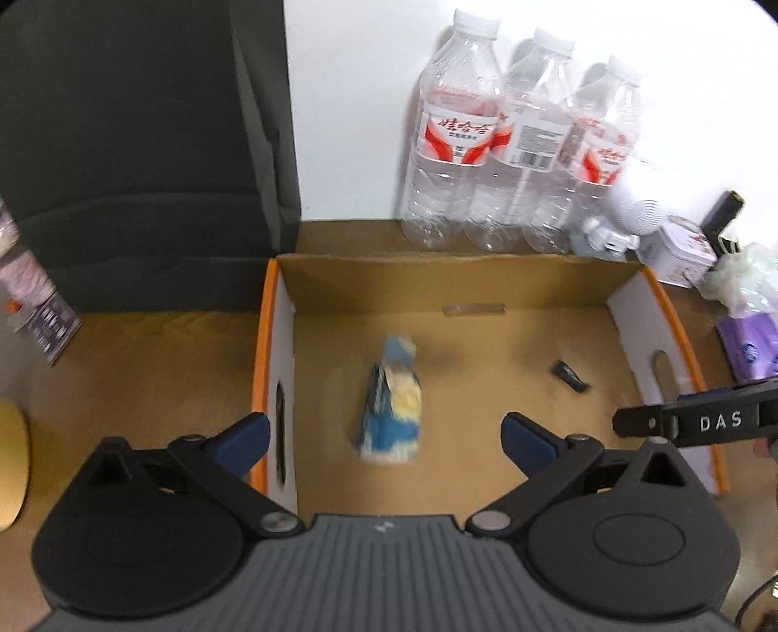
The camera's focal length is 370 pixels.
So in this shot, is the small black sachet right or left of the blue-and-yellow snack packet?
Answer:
right
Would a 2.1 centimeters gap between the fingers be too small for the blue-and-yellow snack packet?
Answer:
Yes
